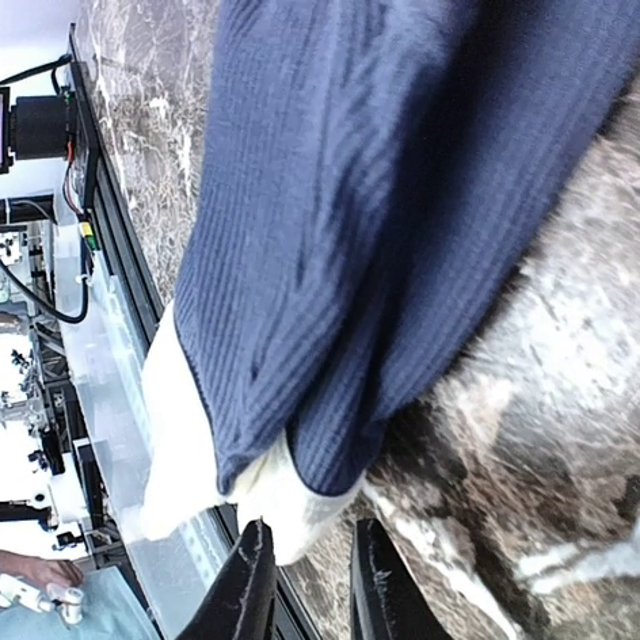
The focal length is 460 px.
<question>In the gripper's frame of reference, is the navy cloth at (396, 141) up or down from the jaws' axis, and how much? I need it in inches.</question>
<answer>Estimate: 3.3 inches up.</answer>
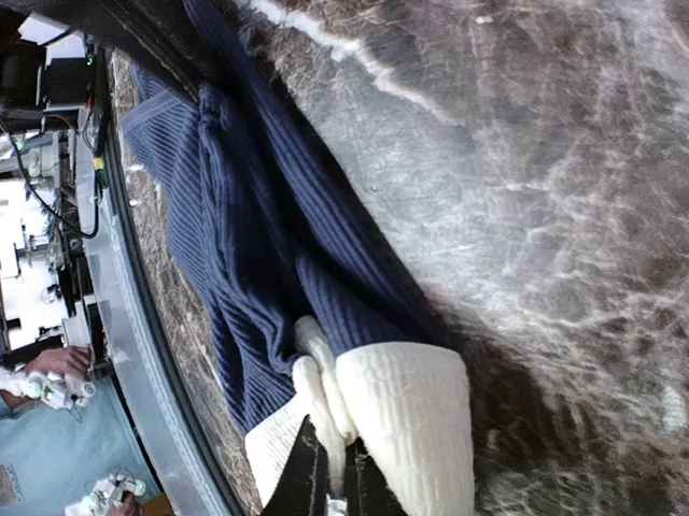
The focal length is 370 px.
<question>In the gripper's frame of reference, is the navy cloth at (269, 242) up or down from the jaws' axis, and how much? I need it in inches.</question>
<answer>Estimate: 2.0 inches up.</answer>
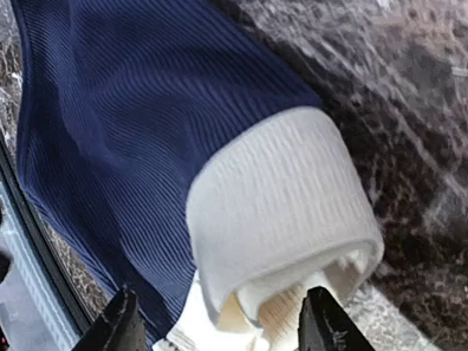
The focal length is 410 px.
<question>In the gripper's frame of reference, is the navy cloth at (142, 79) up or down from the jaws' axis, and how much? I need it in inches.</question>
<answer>Estimate: 1.7 inches up.</answer>
